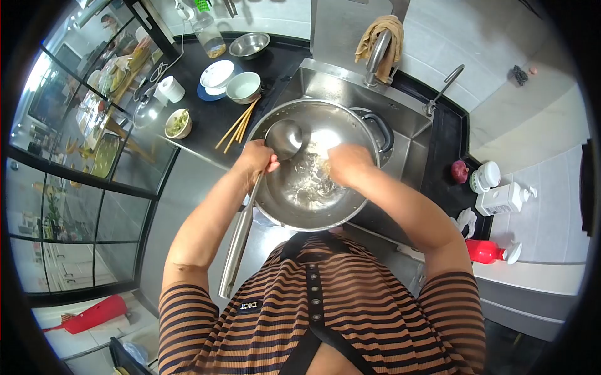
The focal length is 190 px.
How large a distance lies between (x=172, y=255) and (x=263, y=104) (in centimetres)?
54.0

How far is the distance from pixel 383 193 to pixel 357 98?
0.627 m

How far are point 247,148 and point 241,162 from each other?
0.040 m

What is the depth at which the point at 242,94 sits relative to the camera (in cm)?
59.4

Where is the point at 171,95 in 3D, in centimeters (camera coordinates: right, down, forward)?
(-54.0, -38.6, 60.2)

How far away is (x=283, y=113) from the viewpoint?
409mm

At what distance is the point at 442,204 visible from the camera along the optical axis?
0.514 meters

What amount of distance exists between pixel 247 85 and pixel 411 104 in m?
0.579

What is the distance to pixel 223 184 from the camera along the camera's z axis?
28.0cm

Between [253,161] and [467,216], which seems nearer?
[253,161]

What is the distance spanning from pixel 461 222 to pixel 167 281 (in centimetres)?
77.5

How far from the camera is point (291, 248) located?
0.370 m

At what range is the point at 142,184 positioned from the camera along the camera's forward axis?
1.347 metres

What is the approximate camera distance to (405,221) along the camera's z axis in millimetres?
261

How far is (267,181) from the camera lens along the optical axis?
472mm

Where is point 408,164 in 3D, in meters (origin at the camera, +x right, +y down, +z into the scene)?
(0.435, -0.096, 0.697)

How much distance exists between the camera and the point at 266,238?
1253 millimetres

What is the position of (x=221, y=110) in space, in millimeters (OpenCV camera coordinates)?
(-282, -278, 605)

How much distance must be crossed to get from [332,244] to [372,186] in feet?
0.494
